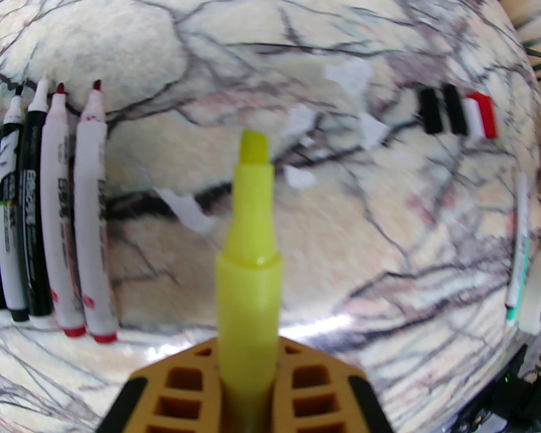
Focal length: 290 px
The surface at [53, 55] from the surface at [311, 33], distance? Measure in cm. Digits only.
15.8
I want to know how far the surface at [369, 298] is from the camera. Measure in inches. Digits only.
5.8
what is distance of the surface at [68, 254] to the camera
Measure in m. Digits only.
0.109
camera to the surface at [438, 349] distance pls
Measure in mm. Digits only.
159
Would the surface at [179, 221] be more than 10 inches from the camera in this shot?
nope
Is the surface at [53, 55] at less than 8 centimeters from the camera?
nope
